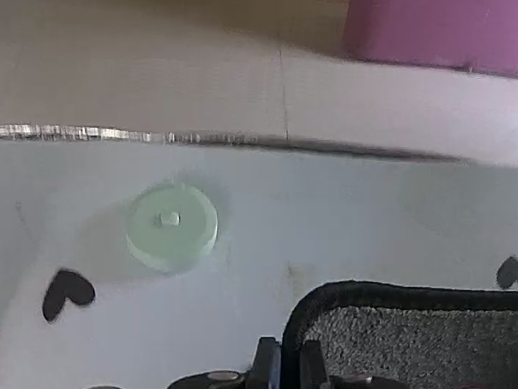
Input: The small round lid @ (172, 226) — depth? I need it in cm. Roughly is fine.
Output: 29 cm.
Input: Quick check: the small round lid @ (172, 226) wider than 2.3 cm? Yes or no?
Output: Yes.
